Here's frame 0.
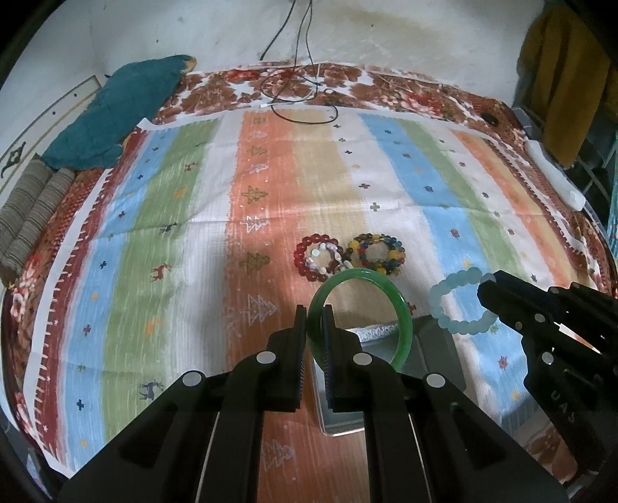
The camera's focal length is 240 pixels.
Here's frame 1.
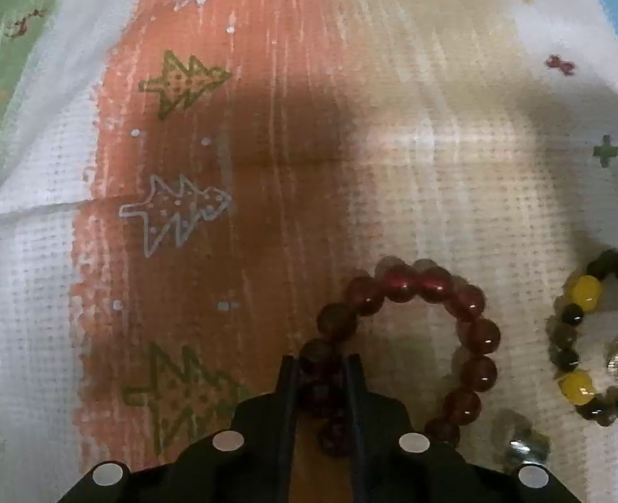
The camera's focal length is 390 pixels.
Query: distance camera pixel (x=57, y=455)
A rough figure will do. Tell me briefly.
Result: The z-distance from the camera to pixel (x=57, y=455) is 111mm.
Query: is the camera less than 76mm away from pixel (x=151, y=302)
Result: No.
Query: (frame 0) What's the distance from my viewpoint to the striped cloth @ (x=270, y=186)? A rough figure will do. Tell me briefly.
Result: The striped cloth @ (x=270, y=186) is at a depth of 389mm.
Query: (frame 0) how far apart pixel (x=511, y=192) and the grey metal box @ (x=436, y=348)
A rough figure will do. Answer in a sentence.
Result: Between pixel (x=511, y=192) and the grey metal box @ (x=436, y=348), the distance is 559mm.
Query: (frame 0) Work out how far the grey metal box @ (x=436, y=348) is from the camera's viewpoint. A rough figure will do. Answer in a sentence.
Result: The distance from the camera to the grey metal box @ (x=436, y=348) comes out to 248mm.
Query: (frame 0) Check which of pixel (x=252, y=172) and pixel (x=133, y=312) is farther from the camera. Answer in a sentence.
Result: Depth comparison of pixel (x=252, y=172) and pixel (x=133, y=312): the farther is pixel (x=252, y=172).
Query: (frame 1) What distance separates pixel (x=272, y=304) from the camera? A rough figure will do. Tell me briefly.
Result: Along the camera's viewing axis, pixel (x=272, y=304) is 130mm out.
